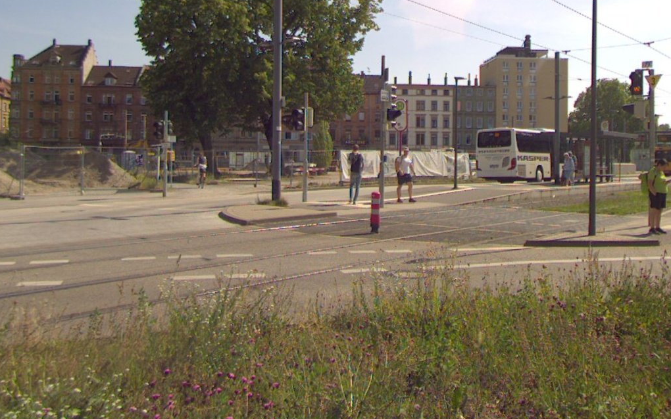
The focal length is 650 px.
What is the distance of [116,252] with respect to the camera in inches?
399

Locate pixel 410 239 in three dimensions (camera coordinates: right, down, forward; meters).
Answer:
(1.36, 0.51, 11.68)

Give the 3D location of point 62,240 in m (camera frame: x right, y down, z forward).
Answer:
(-4.68, 0.49, 11.32)

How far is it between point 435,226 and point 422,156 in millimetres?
28665

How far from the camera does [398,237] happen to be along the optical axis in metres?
12.0

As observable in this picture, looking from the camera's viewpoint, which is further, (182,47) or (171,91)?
(171,91)

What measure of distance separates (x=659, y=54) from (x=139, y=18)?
44.1 metres

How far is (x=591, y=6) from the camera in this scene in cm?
1209

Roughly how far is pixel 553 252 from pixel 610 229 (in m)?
3.41

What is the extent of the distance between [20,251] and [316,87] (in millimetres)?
43094

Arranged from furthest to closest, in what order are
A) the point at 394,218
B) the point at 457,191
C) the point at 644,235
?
the point at 457,191, the point at 394,218, the point at 644,235

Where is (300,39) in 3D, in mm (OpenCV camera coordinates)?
(-2790, -13072, 50921)

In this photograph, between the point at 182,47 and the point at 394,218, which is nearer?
the point at 394,218

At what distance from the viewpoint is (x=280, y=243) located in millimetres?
11031

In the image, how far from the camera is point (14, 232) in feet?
41.3

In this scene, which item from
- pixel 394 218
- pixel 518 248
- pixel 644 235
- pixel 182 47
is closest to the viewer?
pixel 518 248

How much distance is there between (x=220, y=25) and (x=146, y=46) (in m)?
9.04

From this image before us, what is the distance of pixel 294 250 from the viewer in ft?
33.8

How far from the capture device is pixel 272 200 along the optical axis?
19.5 meters

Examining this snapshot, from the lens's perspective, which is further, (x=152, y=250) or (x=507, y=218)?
(x=507, y=218)

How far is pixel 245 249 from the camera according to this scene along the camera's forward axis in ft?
33.7

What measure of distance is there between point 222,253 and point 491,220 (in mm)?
7464

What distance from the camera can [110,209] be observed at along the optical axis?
18.3 meters
